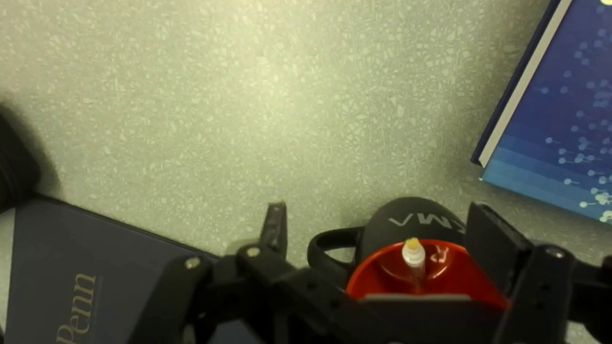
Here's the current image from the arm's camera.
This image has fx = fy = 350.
1. In this picture, how far from the camera is the spot at x=267, y=182 (centimetres)? Reply in plain English.
I'd say 28.6 cm.
2. Tell me the distance between the pen at x=414, y=252 and the spot at x=374, y=227. (in centimetres) Reply in plain English.
Roughly 6.0 cm.
3. Which one is deeper in the image, the spot at x=134, y=325 or the pen at x=414, y=252? Reply in plain English.
The spot at x=134, y=325 is the farther one.
